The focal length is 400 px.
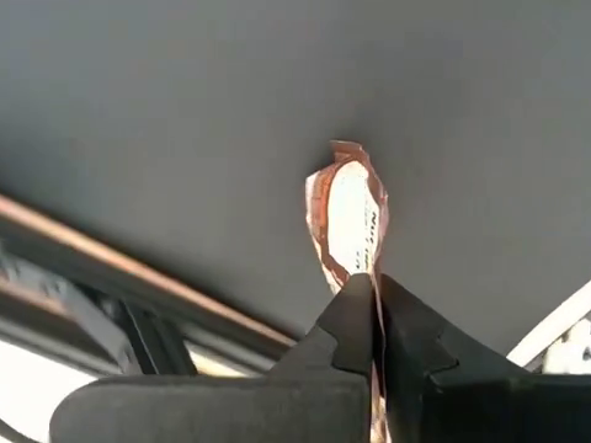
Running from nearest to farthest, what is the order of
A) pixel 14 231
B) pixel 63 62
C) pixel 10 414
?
pixel 63 62, pixel 14 231, pixel 10 414

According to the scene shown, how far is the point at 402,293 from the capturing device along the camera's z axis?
0.087 m

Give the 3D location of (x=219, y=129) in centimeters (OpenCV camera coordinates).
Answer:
(-3.4, -4.2, 18.6)

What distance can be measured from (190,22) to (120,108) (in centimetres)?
5.1

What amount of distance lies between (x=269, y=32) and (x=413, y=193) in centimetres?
9.7

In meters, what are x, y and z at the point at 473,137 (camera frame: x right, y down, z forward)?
(0.081, -0.039, 0.176)

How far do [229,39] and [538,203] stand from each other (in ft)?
0.533

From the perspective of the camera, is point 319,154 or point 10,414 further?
point 10,414

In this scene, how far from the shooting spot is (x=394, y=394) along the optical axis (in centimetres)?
7.4

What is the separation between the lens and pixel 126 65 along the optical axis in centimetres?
17.7

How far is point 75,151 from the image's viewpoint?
198 mm

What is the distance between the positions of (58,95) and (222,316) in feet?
0.441

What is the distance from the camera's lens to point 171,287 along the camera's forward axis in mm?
225

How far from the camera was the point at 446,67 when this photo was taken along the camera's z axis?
164 mm

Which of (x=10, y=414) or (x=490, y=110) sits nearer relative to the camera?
(x=490, y=110)

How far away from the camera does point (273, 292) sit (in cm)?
22.3

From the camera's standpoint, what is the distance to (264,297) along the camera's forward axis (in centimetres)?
22.6

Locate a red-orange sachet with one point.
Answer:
(347, 215)
